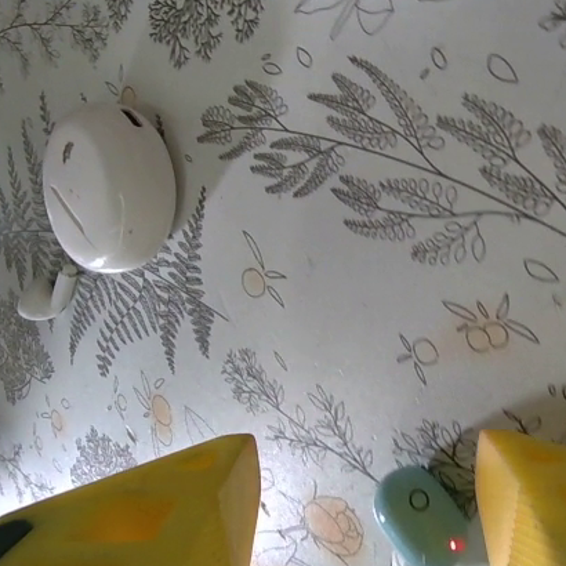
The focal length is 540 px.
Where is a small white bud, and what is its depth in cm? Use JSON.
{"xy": [49, 293], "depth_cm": 20.4}
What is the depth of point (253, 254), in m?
0.14
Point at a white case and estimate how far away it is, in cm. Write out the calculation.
Position in the image: (109, 185)
Edges: (105, 102), (114, 273)
Span in the image = √((114 - 105)² + (273 - 102)²) = 171 px
Physical span ≈ 4.8 cm
Depth = focal length × physical span / span in the image = 540 × 4.8 / 171 = 15.2 cm
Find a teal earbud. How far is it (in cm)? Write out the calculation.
Position in the image: (421, 521)
Edges: (386, 536), (462, 513)
Span in the image = √((462 - 386)² + (536 - 513)²) = 79 px
Physical span ≈ 1.7 cm
Depth = focal length × physical span / span in the image = 540 × 1.7 / 79 = 11.6 cm
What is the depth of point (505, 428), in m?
0.11
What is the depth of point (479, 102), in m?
0.10
